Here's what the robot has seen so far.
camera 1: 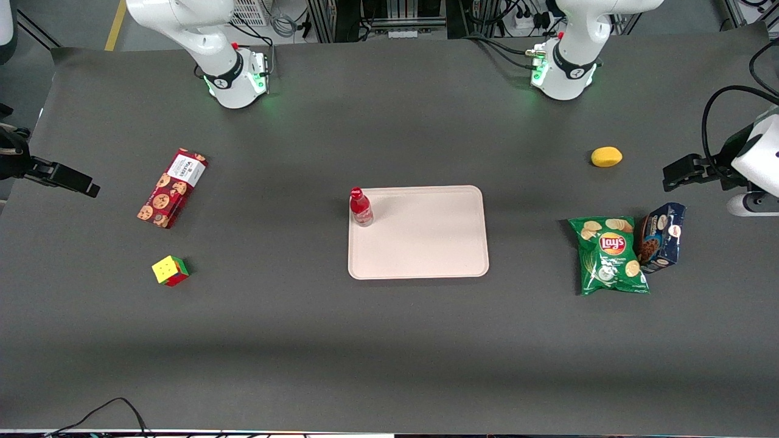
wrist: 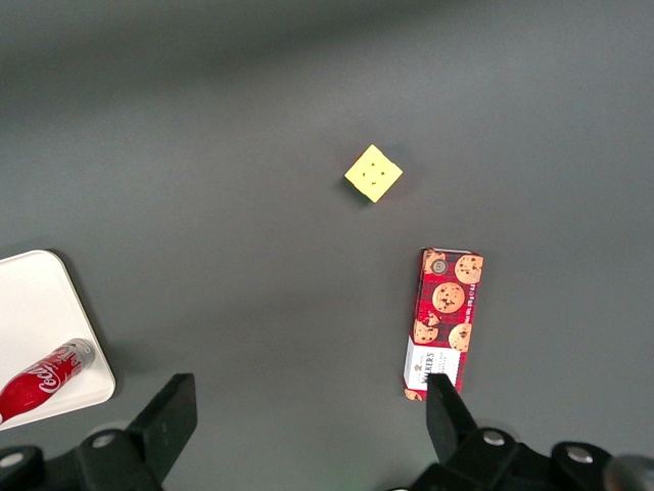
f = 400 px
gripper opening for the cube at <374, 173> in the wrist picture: 6 cm
